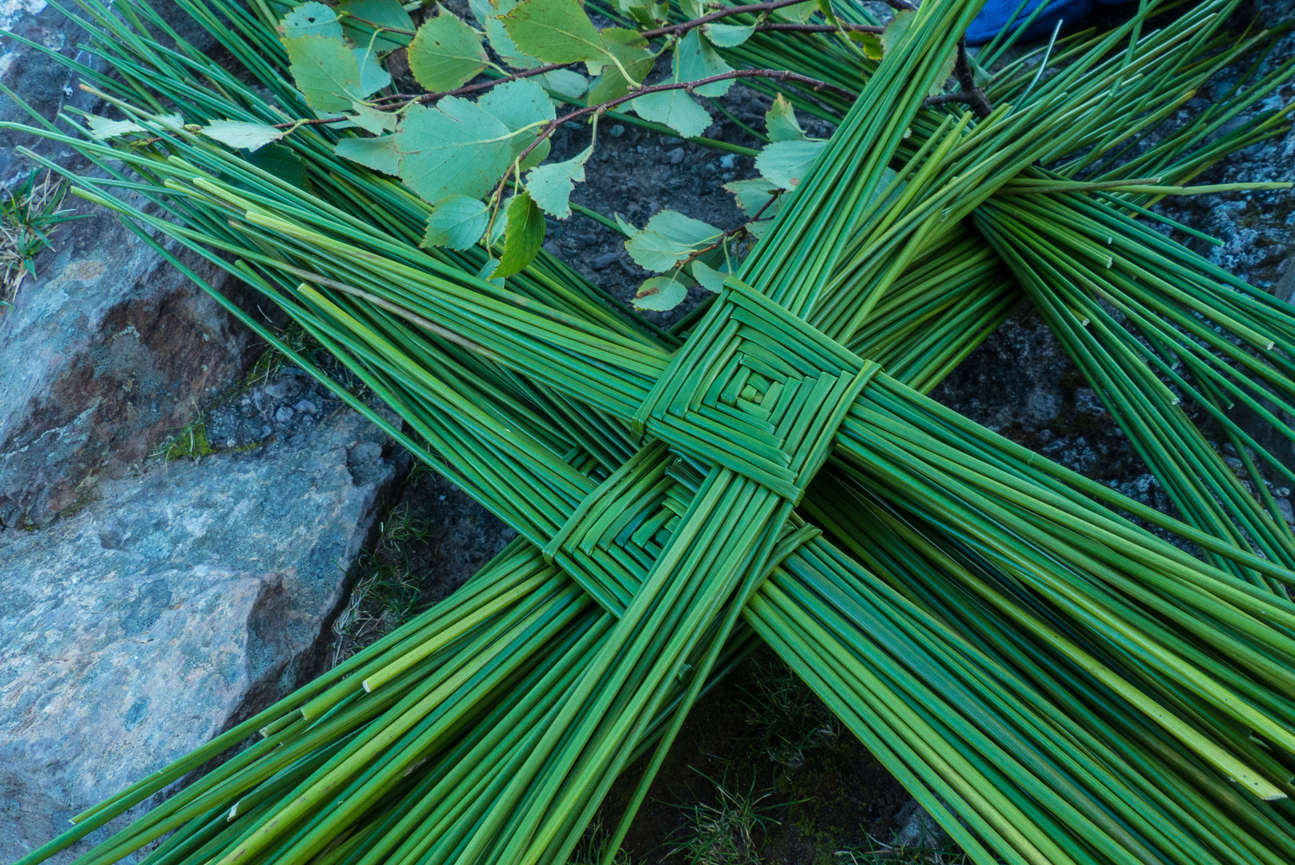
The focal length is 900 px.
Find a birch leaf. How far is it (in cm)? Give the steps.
Pixel: (243, 134)
Opposite edges: (203, 131), (287, 134)
Size in the image = √((287 - 203)² + (134 - 131)²) = 84 px
True size ≈ 3.7 cm
Distance = focal length × true size / size in the image = 900 × 3.7 / 84 = 39.6 cm
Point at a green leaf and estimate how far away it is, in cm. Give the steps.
Pixel: (452, 149)
Opposite edges: (398, 149), (512, 149)
Size in the image = 512 - 398 = 114 px
True size ≈ 4.7 cm
Distance = focal length × true size / size in the image = 900 × 4.7 / 114 = 37.1 cm
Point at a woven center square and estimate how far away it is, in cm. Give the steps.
Pixel: (755, 394)
Opposite edges: (644, 402), (866, 381)
Size in the image = √((866 - 644)² + (402 - 381)²) = 223 px
True size ≈ 8.4 cm
Distance = focal length × true size / size in the image = 900 × 8.4 / 223 = 33.9 cm
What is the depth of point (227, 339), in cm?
48.8
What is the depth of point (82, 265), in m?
0.487
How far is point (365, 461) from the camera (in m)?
0.468
